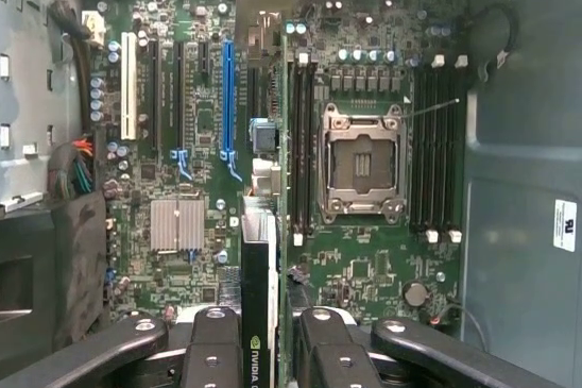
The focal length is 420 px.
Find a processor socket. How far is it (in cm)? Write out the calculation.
Location: (363, 147)
Opposite edges: (362, 116), (362, 214)
Size in the image = 214 − 116 = 98 px
True size ≈ 8.4 cm
Distance from the camera = focal length × true size ÷ size in the image = 420 × 8.4 ÷ 98 = 36.0 cm
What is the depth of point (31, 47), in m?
0.262
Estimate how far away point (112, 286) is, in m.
0.357
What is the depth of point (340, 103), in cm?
35.7
